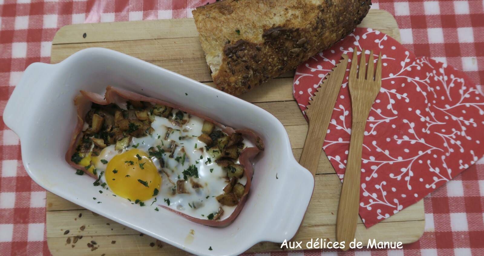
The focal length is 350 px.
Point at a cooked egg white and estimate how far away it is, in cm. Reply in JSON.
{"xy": [168, 169], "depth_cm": 28.2}
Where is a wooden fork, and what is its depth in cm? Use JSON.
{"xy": [359, 121], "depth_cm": 29.6}
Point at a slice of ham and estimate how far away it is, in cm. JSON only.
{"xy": [128, 95], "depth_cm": 27.7}
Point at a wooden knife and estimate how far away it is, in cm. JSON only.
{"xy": [321, 114], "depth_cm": 29.6}
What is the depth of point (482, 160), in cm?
32.1
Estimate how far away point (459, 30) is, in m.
0.33
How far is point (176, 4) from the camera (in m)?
0.33
